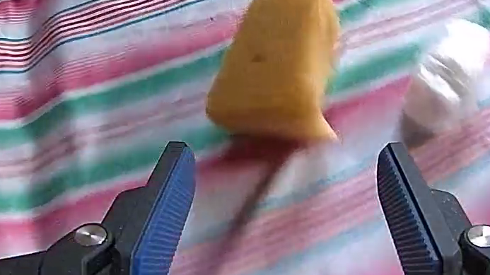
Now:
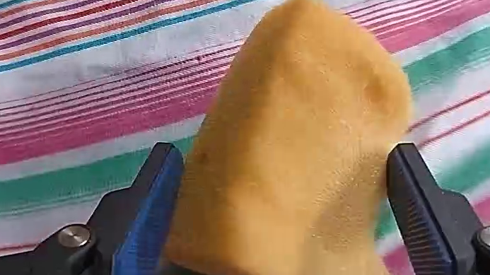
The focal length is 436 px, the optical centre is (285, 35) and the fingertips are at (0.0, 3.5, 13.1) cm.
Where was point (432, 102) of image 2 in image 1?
[350, 30]
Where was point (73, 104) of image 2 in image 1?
[137, 48]
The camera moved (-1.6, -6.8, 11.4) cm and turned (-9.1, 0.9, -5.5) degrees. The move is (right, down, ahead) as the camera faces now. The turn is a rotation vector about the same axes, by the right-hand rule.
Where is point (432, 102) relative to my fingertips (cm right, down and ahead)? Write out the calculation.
In image 1: (350, 30)
Lens distortion: small
With the camera's turn undone = (350, 30) rotated by (9.1, -0.9, 5.5) degrees = (347, -34)
Parallax in y = -34 - 102 = -136 px
Pixels from centre = -34 - 35 = -69 px
Depth = (focal length * move down - pixels from centre * move ahead) / parallax = (436 * (-6.8) - (-69) * 11.4) / (-136) = (-2964.8 - (-786.6)) / (-136) = -2178.2 / (-136) = 16.0 cm
Right of the camera ≈ 5.7 cm
Down from the camera ≈ 2.6 cm
From the fingertips = (right, down, depth) - fingertips = (5.7, 2.6, 16.0) - (0.0, 3.5, 13.1) = (5.7, -0.9, 2.9) cm
Would closing now pinch that exact spot? no
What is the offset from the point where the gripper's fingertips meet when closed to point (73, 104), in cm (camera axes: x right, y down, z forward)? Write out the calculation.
In image 1: (137, 48)
Lens distortion: significant, but it mostly cancels in the depth
With the camera's turn undone = (137, 48) rotated by (9.1, -0.9, 5.5) degrees = (130, -36)
Parallax in y = -36 - 104 = -140 px
Pixels from centre = -36 - 35 = -71 px
Depth = (focal length * move down - pixels from centre * move ahead) / parallax = (436 * (-6.8) - (-71) * 11.4) / (-140) = (-2964.8 - (-809.4)) / (-140) = -2155.4 / (-140) = 15.4 cm
Right of the camera ≈ -8.3 cm
Down from the camera ≈ 2.7 cm
From the fingertips = (right, down, depth) - fingertips = (-8.3, 2.7, 15.4) - (0.0, 3.5, 13.1) = (-8.3, -0.8, 2.3) cm
Would closing now pinch that exact spot? no
